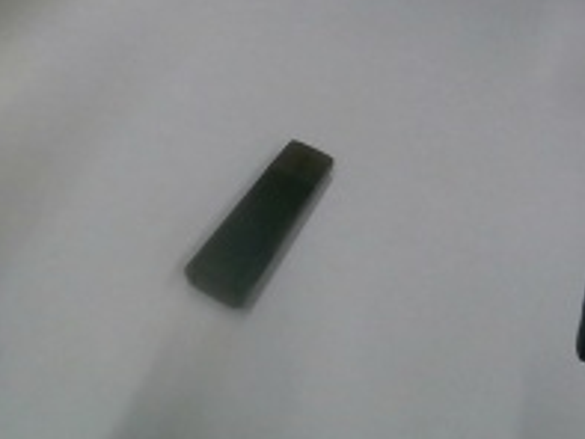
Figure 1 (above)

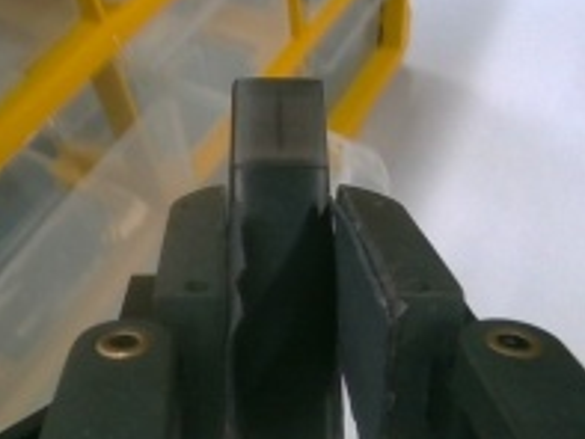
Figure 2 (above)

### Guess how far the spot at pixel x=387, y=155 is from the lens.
About 446 mm

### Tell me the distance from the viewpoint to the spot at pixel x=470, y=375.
About 69 mm

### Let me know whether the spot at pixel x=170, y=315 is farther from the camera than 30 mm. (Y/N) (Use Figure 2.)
Y

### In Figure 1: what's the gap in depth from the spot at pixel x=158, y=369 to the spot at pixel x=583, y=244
About 54 mm

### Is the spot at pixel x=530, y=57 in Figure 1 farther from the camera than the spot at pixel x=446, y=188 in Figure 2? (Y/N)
N

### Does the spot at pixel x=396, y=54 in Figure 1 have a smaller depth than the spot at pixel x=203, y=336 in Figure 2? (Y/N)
N

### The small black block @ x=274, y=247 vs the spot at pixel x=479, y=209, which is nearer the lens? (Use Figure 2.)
The small black block @ x=274, y=247

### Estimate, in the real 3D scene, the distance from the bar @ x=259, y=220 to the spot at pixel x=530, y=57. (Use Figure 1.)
About 154 mm

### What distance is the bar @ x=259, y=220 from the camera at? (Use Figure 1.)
About 185 mm

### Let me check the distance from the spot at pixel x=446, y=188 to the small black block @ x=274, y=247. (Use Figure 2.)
About 352 mm

